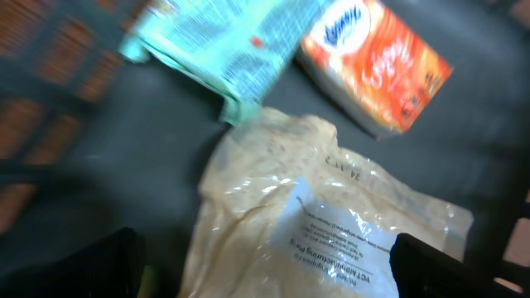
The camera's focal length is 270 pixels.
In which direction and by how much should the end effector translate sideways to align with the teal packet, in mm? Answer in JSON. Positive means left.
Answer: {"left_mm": 19}
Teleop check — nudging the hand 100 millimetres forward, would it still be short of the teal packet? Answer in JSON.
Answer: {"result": false}
